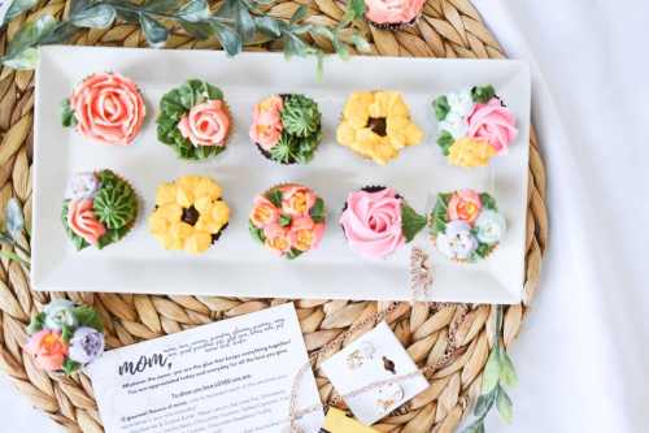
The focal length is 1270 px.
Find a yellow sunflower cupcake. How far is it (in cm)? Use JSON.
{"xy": [378, 125], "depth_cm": 77.7}
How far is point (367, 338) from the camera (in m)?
0.81
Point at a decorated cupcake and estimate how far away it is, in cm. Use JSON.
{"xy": [379, 221], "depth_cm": 77.0}
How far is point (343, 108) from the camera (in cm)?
80.2
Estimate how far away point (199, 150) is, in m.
0.78
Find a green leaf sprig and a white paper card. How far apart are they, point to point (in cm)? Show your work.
Green leaf sprig: pixel (495, 382), depth ≈ 81.2 cm
White paper card: pixel (374, 369), depth ≈ 81.4 cm
Difference in the image plane ≈ 7.8 cm
Depth difference = 81.4 - 81.2 = 0.2 cm
Distance = √(difference in the image plane² + depth difference²) = √(7.8² + 0.2²) = 7.8 cm
